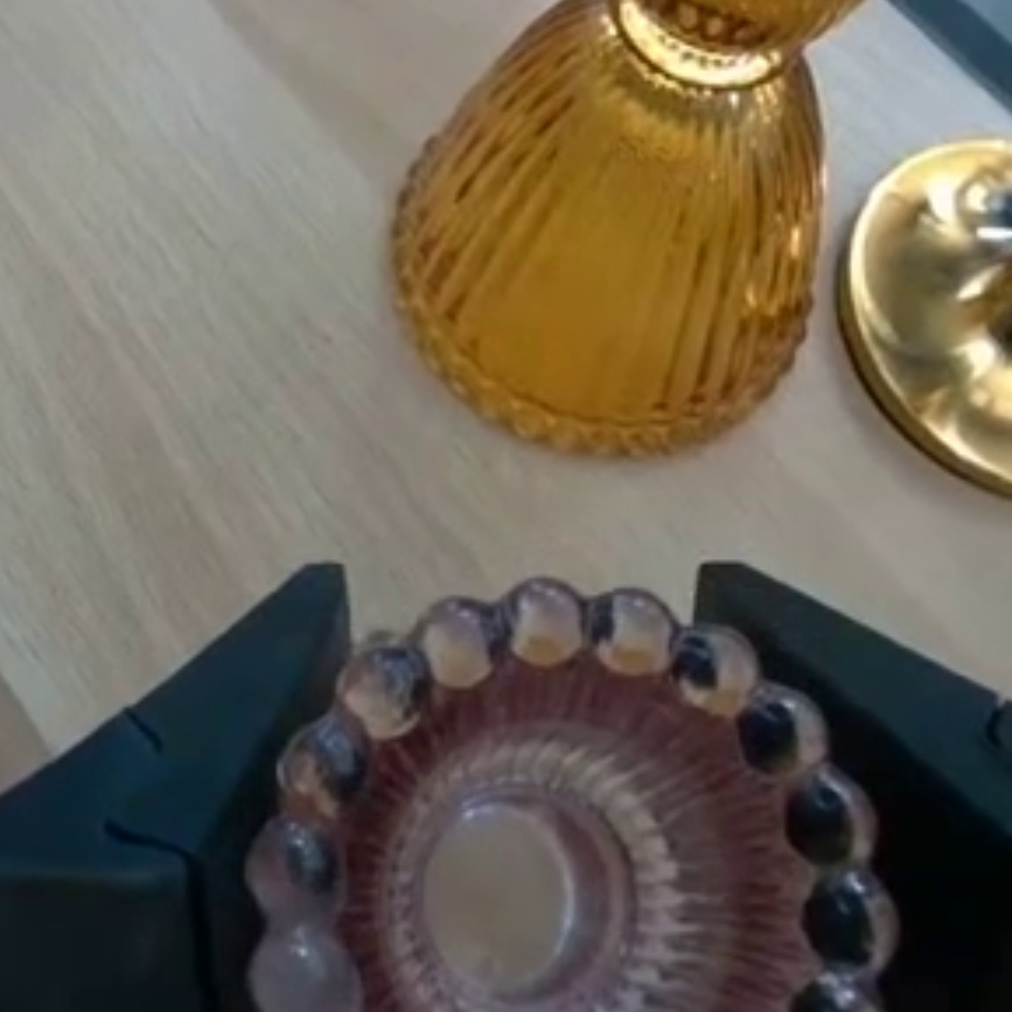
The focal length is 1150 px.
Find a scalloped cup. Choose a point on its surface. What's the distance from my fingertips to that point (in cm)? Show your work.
Where the fingertips would meet: pixel (549, 624), depth ≈ 10.9 cm
Scalloped cup: pixel (565, 887), depth ≈ 6.8 cm
Ahead = object depth − fingertip depth = 6.8 − 10.9 = -4.1 cm
Right of the fingertips ≈ -0.3 cm
Down from the fingertips ≈ 0.9 cm
Straight-line distance = √(ahead² + right² + down²) = √((-4.1)² + (-0.3)² + 0.9²) = 4.2 cm
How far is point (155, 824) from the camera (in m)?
0.061
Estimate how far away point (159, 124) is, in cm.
18.9
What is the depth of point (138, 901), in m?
0.051
